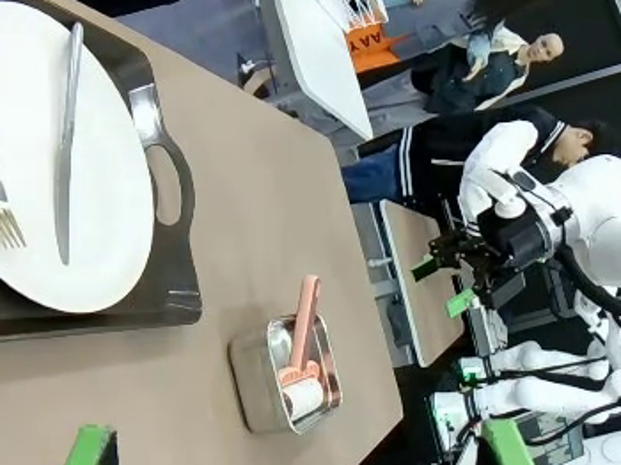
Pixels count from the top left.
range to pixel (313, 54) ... 146.7 cm.
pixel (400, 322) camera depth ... 218.0 cm.
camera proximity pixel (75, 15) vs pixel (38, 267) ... Pixel (38, 267).
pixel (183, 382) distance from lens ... 58.2 cm.
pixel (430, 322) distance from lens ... 235.0 cm.
